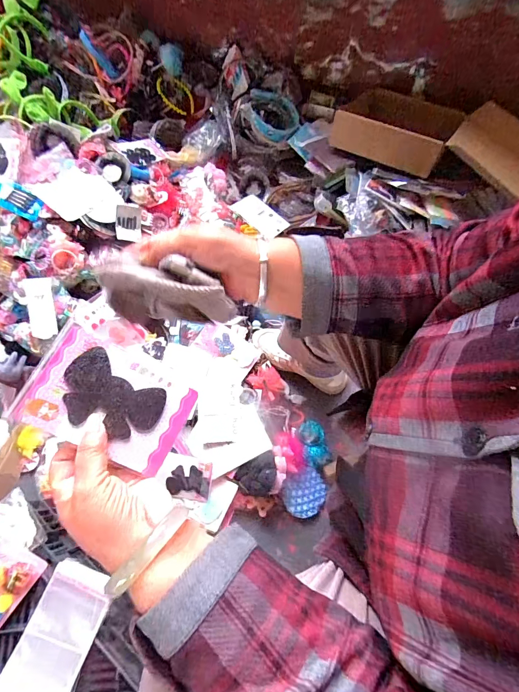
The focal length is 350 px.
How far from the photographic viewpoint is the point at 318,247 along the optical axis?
32.4cm

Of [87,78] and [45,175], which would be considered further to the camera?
[87,78]

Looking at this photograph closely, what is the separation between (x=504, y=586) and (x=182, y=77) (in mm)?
1368

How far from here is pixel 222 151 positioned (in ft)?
3.293

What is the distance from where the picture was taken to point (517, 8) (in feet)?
2.794

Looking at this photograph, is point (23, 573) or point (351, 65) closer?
point (23, 573)

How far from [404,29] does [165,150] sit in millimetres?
780

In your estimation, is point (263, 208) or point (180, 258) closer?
point (180, 258)

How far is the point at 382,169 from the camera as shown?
86.9cm

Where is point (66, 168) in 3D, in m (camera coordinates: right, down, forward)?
(-0.457, -0.421, 0.784)

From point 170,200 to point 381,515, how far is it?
33.81 inches

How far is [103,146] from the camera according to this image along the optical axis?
0.875m

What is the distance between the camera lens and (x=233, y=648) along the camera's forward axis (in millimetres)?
231

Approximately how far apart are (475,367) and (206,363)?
594 mm

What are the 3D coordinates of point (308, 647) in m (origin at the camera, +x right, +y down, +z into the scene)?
(0.032, 0.202, 0.245)

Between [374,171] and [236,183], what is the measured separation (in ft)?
1.372

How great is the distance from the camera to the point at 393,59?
105.5cm

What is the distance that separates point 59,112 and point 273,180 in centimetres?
58.3

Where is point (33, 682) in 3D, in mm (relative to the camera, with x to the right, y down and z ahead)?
(-305, 448, 482)

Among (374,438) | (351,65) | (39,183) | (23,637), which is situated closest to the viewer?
(374,438)

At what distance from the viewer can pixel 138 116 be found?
40.92 inches

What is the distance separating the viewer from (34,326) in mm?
761

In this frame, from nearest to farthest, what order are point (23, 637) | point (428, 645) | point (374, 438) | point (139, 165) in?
point (428, 645) → point (374, 438) → point (23, 637) → point (139, 165)
